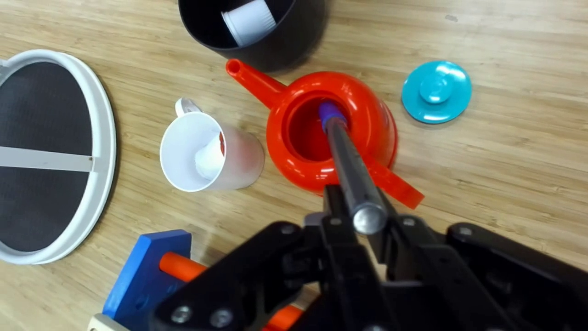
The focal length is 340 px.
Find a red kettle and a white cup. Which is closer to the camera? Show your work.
Red kettle: pixel (299, 150), depth ≈ 27.4 cm
White cup: pixel (200, 168), depth ≈ 33.4 cm
Compare the depths: 27.4 < 33.4
Closer: red kettle
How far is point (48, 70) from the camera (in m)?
0.48
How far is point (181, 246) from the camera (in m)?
0.35
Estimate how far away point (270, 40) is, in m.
0.29
